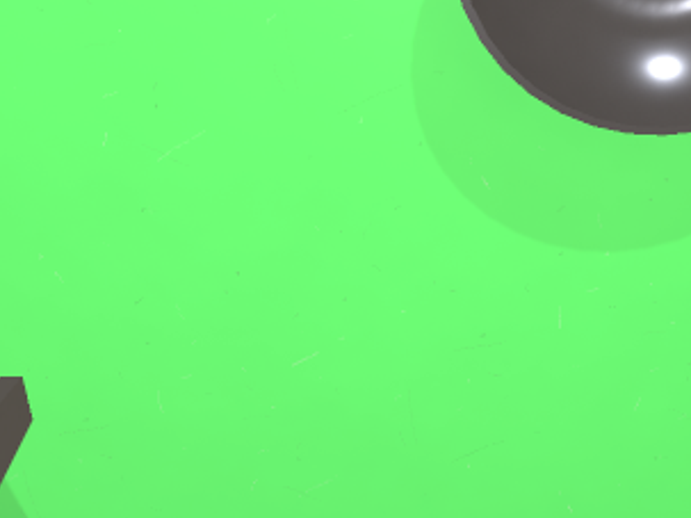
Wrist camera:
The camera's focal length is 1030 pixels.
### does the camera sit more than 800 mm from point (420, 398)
no

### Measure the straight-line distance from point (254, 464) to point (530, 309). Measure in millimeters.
142 mm

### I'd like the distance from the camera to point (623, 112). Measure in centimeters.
33.6 cm

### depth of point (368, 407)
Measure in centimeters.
44.7 cm

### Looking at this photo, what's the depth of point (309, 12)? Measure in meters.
0.358 m

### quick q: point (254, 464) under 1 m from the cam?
yes

